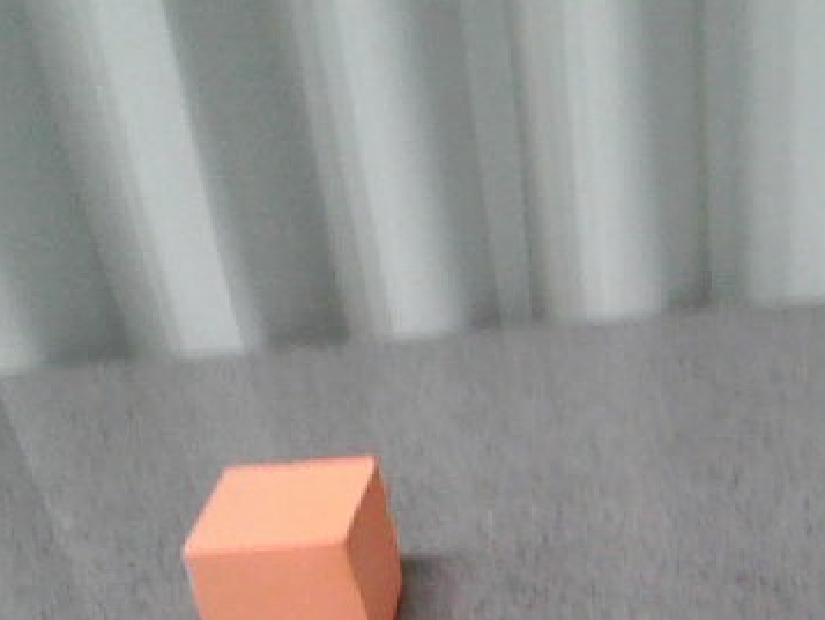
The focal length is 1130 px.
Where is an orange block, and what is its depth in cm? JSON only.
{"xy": [299, 567], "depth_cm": 40.8}
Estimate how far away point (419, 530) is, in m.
0.519
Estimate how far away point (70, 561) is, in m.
0.523
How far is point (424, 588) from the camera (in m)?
0.479
